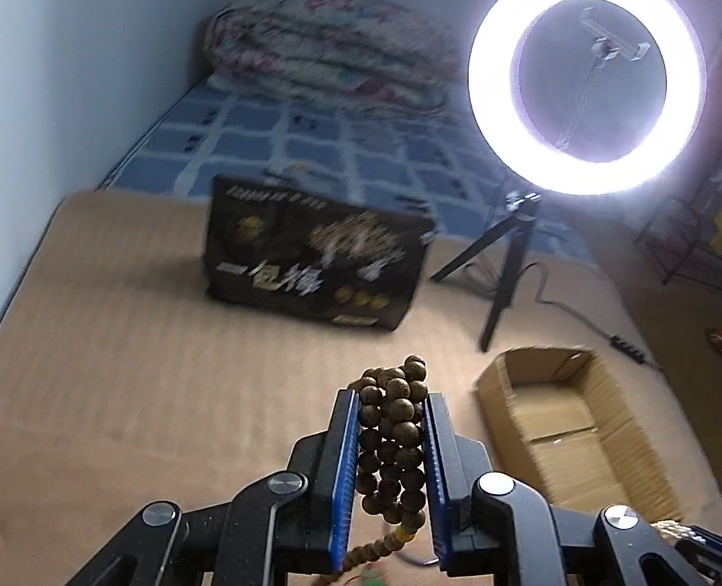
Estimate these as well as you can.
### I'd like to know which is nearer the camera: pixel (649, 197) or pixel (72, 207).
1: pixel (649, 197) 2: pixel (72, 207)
2

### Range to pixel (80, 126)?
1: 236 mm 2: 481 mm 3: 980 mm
2

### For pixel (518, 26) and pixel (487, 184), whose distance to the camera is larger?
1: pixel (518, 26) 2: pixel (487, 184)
2

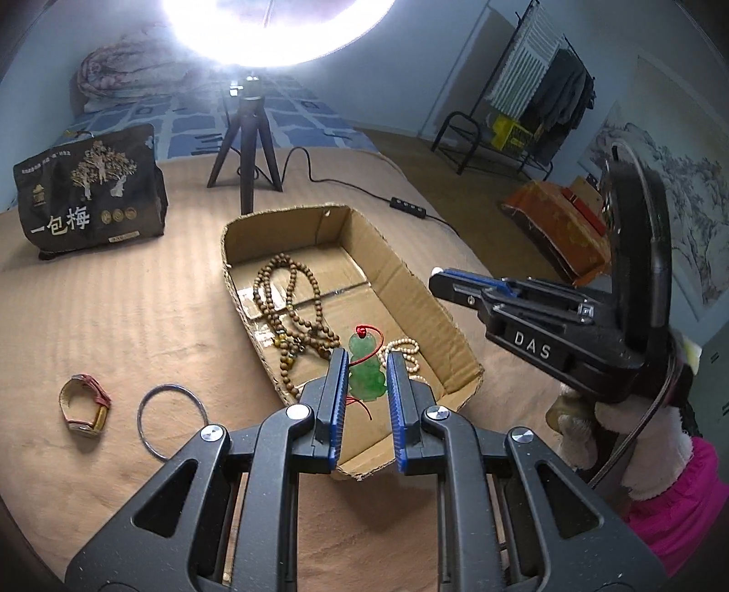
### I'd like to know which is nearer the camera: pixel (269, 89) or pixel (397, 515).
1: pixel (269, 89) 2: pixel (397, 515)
2

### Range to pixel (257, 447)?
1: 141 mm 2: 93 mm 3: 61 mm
3

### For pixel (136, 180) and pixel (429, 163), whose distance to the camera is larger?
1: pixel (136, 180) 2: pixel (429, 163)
2

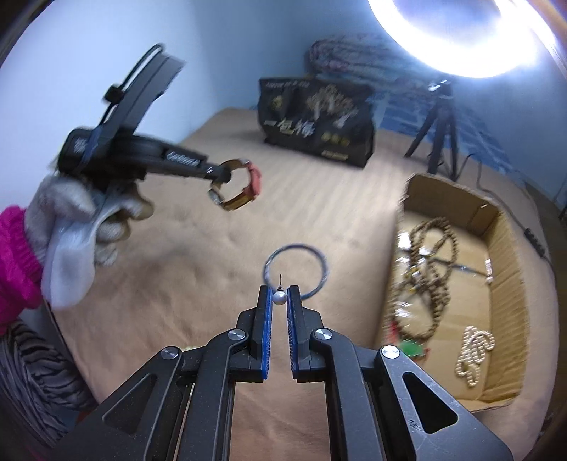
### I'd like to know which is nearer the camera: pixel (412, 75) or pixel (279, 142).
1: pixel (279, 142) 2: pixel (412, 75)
1

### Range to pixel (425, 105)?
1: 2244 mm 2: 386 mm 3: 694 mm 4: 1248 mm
3

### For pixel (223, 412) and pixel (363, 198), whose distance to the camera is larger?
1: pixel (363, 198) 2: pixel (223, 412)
1

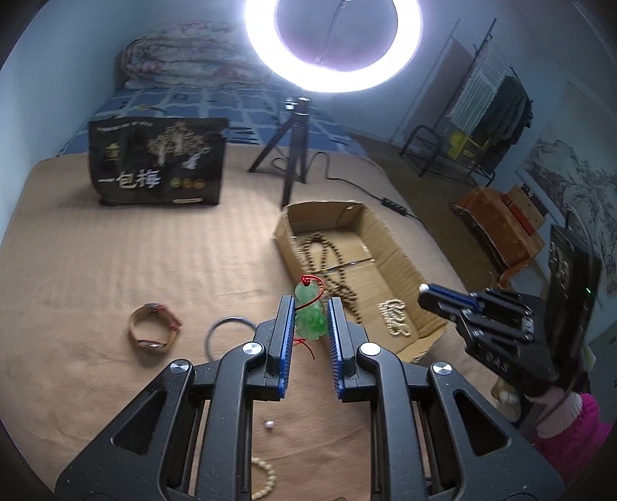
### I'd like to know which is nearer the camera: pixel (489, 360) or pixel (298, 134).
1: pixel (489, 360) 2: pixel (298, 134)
1

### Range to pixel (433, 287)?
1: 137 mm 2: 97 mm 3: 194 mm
3

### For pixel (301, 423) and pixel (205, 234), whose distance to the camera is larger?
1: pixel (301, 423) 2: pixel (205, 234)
2

